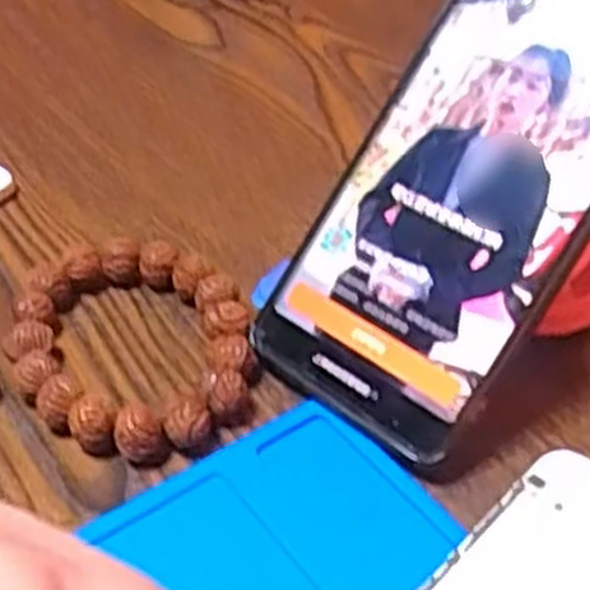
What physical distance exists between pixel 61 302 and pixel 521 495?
0.526ft

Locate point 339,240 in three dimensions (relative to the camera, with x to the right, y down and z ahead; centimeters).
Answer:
(1.4, -1.8, 31.5)

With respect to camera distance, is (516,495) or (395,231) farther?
(395,231)

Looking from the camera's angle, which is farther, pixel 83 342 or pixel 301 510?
pixel 83 342

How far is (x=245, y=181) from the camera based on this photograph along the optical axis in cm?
40.1

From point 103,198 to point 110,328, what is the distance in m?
0.077

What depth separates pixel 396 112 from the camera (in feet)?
1.039

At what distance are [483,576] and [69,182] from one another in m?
0.234

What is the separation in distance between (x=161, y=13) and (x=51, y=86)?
0.294 ft

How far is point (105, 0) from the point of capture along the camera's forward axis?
21.02 inches

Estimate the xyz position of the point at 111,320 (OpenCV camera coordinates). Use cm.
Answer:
(-6.4, 0.9, 34.1)

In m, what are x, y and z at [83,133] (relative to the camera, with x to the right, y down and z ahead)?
(-0.093, -0.072, 0.429)

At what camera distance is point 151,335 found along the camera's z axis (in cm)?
33.6

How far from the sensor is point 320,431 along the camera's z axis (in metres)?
0.302

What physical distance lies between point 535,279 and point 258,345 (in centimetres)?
8.8

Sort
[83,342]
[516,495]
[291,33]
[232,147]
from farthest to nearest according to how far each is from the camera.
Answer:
1. [291,33]
2. [232,147]
3. [83,342]
4. [516,495]

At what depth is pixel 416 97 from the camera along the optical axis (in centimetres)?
31.5

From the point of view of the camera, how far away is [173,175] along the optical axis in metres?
0.401

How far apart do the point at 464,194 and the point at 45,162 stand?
19.7 cm

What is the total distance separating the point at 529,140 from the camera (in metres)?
0.295

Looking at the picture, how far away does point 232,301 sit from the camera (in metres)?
0.324

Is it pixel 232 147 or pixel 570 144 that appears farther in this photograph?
pixel 232 147

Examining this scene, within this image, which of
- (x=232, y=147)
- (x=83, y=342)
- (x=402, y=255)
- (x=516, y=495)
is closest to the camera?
(x=516, y=495)
